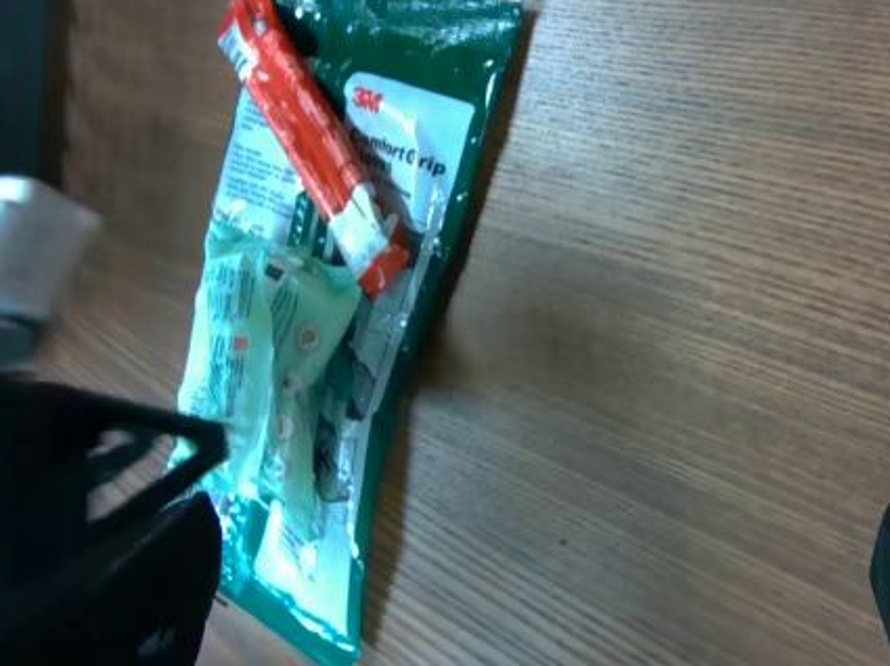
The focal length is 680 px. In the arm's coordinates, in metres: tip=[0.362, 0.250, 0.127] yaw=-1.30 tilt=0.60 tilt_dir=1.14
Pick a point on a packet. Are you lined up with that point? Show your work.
Packet: at (407, 45)
Spot straight below the gripper: (747, 378)
Gap right in the image: about -0.130 m
Gap up in the image: about 0.119 m
Image right, in the arm's axes = (cos(yaw), sin(yaw)) = (cos(-1.30), sin(-1.30)) = (0.267, -0.964)
Image up, in the arm's axes = (-sin(yaw), cos(yaw)) = (0.964, 0.267)
Move = gap right * image right + gap up * image up = -0.130 * (0.267, -0.964) + 0.119 * (0.964, 0.267) = (0.080, 0.157) m
New position = tip + move = (0.362, 0.250) + (0.080, 0.157) = (0.442, 0.407) m
Distance to move = sqrt(0.080^2 + 0.157^2) = 0.176 m
Lined up (within 0.02 m)? 0.176 >= 0.02, so no
